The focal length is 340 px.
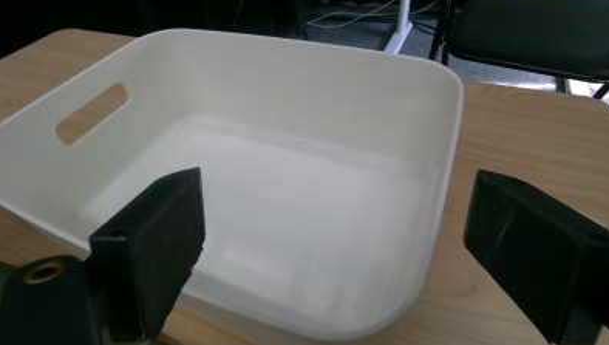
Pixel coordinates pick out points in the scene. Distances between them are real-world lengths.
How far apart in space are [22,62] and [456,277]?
25.60 inches

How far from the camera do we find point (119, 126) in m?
0.296

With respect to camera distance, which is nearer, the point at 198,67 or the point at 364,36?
the point at 198,67

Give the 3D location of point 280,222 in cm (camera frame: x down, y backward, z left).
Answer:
(3.8, -26.1, 1.9)

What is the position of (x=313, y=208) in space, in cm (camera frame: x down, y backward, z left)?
(2.8, -26.8, -0.7)

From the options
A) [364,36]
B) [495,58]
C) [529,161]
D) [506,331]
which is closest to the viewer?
[506,331]

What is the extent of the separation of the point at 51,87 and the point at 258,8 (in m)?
1.260

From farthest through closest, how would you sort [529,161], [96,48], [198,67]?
1. [96,48]
2. [198,67]
3. [529,161]

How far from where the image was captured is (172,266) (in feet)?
0.250

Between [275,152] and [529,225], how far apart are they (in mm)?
255

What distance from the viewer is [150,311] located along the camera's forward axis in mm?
67

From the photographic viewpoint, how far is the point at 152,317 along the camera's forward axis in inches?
2.66

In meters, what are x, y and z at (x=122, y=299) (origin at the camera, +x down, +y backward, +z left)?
(0.024, -0.064, 0.035)

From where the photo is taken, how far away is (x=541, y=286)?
0.235 feet

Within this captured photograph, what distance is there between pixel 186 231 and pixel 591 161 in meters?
0.333

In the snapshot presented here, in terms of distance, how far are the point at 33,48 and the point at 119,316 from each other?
67.1 cm

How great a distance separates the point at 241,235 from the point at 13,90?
426mm

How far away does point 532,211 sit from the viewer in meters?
0.073

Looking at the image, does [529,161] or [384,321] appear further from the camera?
[529,161]

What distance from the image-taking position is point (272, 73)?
0.957 ft

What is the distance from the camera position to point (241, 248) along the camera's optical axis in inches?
9.75

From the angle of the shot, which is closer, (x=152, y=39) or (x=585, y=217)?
(x=585, y=217)

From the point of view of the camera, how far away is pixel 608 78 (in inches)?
26.86
